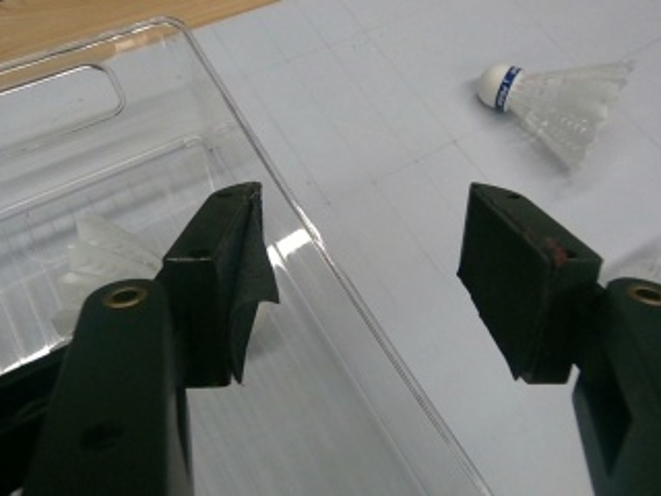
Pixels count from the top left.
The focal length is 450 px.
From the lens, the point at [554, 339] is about 8.4 centimeters away.
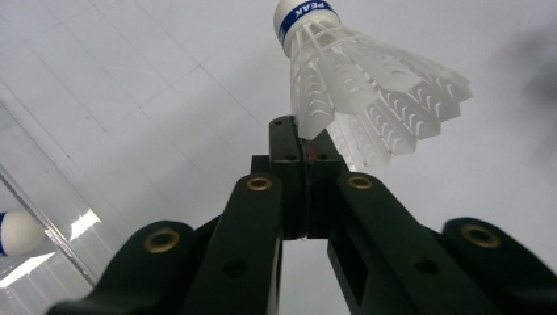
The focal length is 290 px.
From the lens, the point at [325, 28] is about 10.8 centimeters away.
